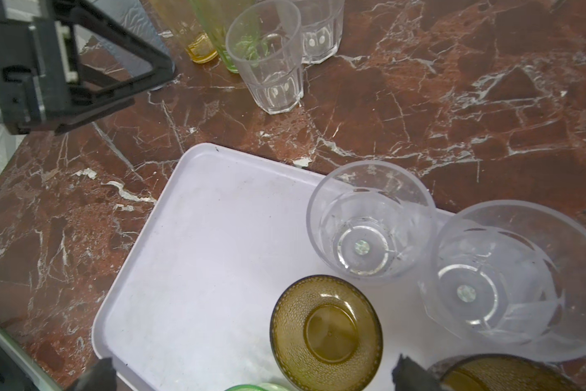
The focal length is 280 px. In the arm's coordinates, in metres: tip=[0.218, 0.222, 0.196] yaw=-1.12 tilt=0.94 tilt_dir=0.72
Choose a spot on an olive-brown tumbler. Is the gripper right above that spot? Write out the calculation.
Olive-brown tumbler: pixel (326, 340)
Spot straight below the gripper: (316, 356)
Error right in the image ≈ 0.011 m
Error up in the image ≈ 0.013 m
Image right, in the arm's axes = (cos(yaw), sin(yaw)) = (cos(-1.12), sin(-1.12)) = (0.436, -0.900)
Image up, in the arm's axes = (-sin(yaw), cos(yaw)) = (0.900, 0.436)
Move = error right * image right + error up * image up = 0.011 * (0.436, -0.900) + 0.013 * (0.900, 0.436) = (0.016, -0.004) m
Target = tip + move = (0.218, 0.222) + (0.016, -0.004) = (0.234, 0.218) m
Length of the move = sqrt(0.016^2 + (-0.004)^2) = 0.016 m
Lined up (within 0.02 m)? 0.016 < 0.02, so yes
